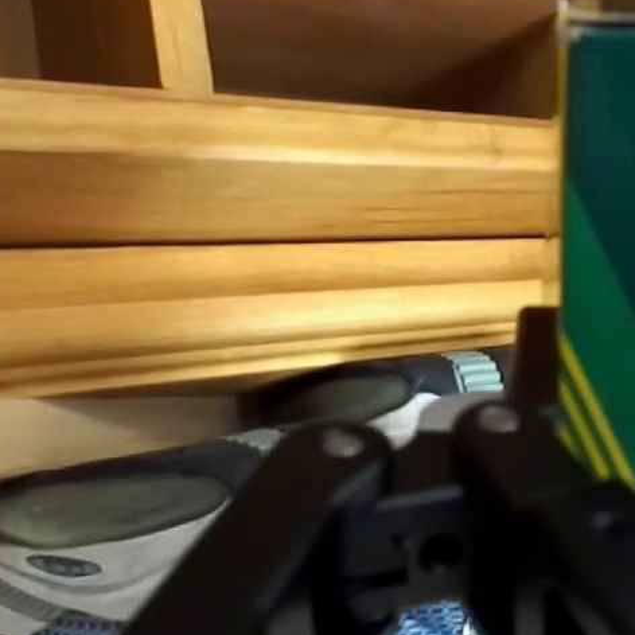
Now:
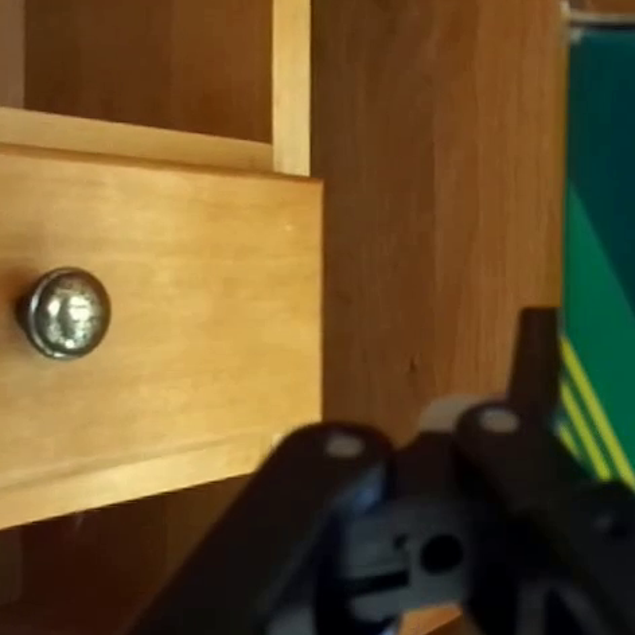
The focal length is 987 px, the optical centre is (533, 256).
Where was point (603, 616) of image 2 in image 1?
on the gripper
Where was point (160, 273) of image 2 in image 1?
out of view
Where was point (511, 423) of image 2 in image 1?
on the gripper
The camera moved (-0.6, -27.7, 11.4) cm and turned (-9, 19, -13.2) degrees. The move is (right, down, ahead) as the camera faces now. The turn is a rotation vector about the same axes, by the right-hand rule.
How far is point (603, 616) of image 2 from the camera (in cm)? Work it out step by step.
Same point in image 1: it moves with the camera, so can't triangulate
Depth ≈ 8.4 cm
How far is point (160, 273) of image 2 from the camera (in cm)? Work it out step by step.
Same point in image 1: out of view, so can't triangulate
Depth ≈ 26.7 cm
